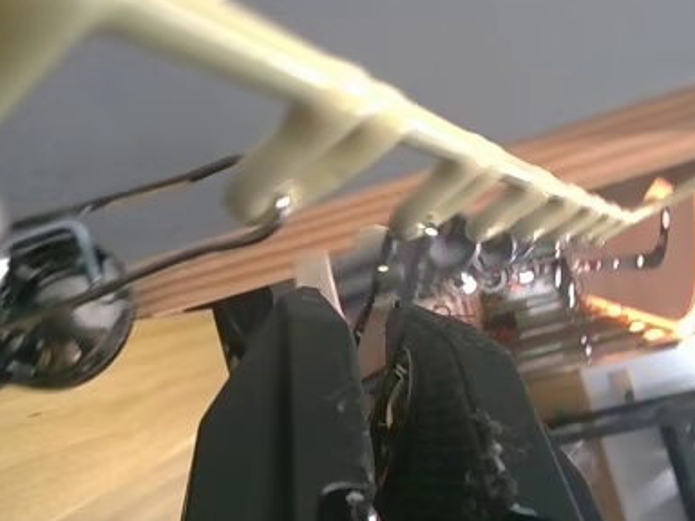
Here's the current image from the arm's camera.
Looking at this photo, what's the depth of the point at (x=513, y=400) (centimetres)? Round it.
7
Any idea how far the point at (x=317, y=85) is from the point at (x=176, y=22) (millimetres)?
18
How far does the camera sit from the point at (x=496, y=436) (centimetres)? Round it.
7
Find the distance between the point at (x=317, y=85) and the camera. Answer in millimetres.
81
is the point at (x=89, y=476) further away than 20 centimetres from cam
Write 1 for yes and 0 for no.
1
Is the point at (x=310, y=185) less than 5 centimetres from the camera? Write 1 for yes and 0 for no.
0
